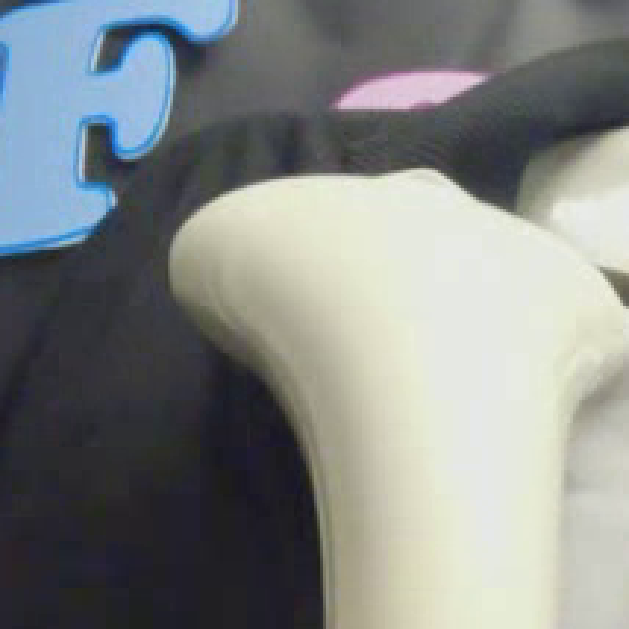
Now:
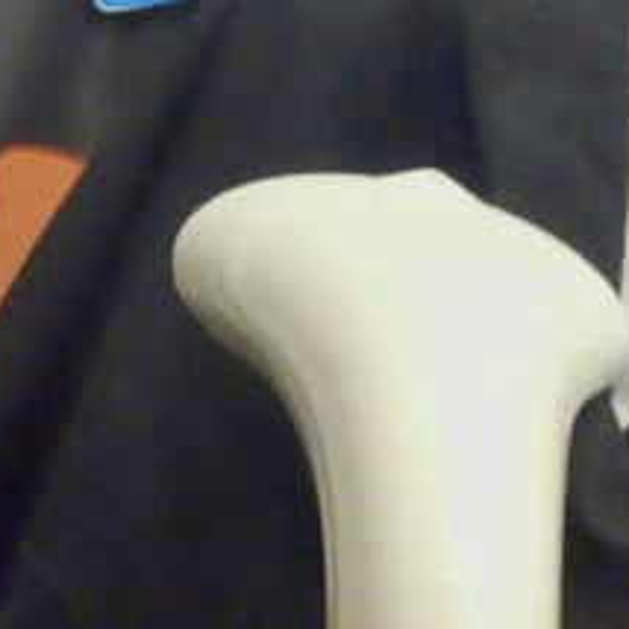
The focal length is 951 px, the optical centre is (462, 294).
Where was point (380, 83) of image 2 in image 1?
[154, 550]
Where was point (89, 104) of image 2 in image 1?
out of view
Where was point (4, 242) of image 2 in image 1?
out of view
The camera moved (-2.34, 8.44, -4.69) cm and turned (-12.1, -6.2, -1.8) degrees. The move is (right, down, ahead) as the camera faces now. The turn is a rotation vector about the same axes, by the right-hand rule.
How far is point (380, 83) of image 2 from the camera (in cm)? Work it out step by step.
Same point in image 1: (154, 550)
Lens distortion: too large to triangulate
Estimated depth ~ 25.0 cm
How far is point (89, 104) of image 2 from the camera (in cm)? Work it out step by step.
Same point in image 1: out of view, so can't triangulate
Estimated depth ~ 78.8 cm
